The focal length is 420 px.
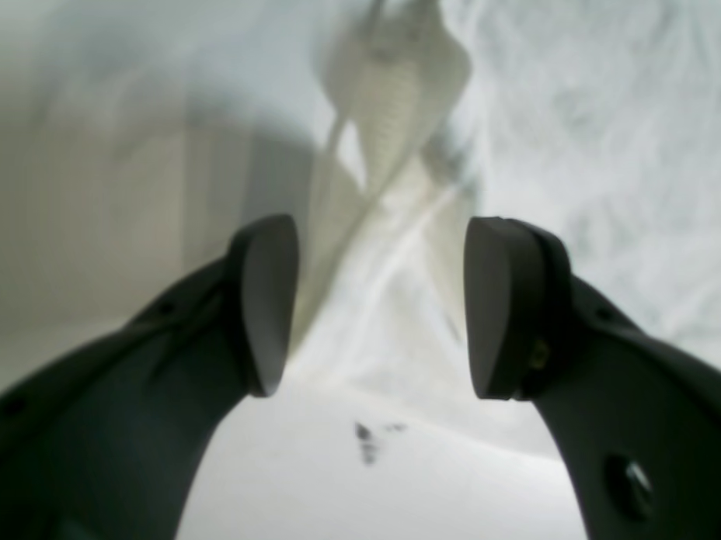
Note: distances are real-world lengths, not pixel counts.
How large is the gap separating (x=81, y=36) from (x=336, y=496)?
15.1 cm

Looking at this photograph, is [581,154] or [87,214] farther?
[581,154]

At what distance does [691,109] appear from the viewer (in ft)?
0.626

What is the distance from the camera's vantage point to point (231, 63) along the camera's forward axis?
0.129 meters

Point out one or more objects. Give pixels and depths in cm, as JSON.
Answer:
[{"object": "T-shirt", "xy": [621, 147], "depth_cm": 17.5}]

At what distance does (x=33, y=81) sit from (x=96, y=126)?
0.058ft

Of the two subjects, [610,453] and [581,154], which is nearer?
[610,453]

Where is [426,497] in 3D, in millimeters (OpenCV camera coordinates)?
(23, 78, 142)

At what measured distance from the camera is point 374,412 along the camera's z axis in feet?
0.450

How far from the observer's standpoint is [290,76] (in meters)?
0.134

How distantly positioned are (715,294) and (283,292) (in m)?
0.214

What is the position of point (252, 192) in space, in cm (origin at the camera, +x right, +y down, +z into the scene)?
(-3.2, -2.3, 12.9)

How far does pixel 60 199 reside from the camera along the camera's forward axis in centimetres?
11.5

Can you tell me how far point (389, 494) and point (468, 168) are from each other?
11.4cm

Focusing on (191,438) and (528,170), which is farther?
(528,170)

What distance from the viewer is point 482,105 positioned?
0.492 ft

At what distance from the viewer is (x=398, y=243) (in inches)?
5.36

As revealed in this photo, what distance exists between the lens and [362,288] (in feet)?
0.441
